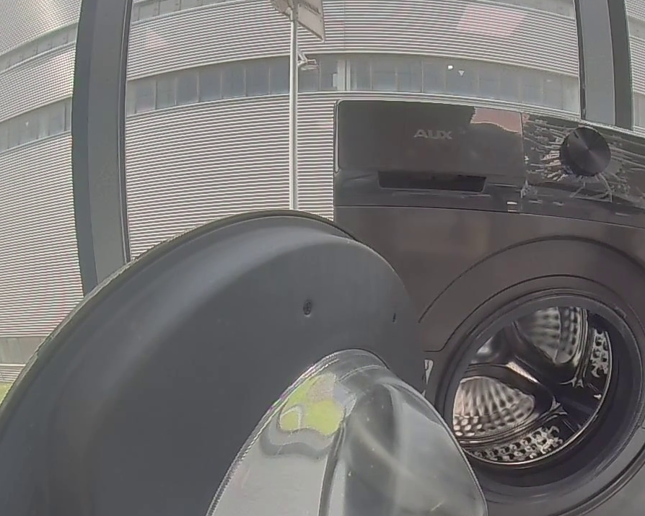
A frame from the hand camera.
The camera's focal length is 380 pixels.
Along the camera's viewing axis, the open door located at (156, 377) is twelve centimetres out.
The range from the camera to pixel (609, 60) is eighty-seven centimetres.
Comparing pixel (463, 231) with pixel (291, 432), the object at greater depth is pixel (463, 231).
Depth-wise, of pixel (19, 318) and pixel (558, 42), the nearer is pixel (558, 42).
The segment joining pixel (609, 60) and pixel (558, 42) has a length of seventeen centimetres.
